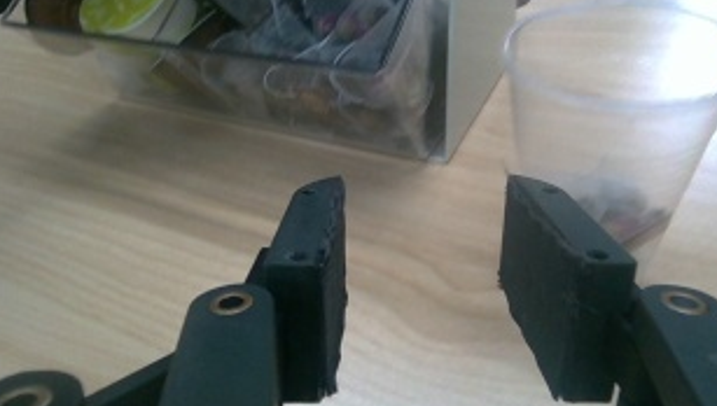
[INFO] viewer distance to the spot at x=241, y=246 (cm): 24
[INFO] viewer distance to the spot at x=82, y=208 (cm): 29
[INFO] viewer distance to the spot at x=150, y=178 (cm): 30
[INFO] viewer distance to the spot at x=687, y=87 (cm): 16
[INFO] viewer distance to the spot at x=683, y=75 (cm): 16
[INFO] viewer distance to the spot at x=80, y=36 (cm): 27
